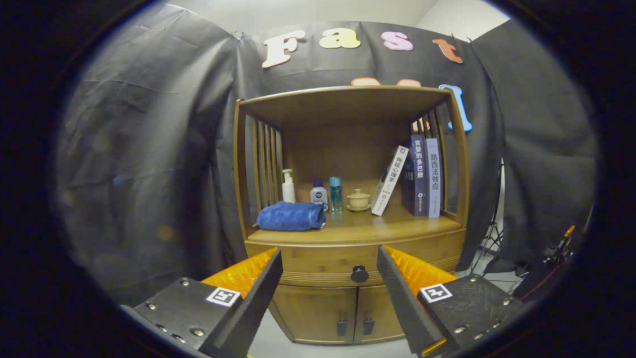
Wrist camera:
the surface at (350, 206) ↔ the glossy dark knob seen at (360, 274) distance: 31.7 centimeters
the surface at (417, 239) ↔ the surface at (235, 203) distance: 74.0 centimeters
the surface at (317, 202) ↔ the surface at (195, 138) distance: 60.5 centimeters
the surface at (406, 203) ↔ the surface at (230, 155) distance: 77.5 centimeters
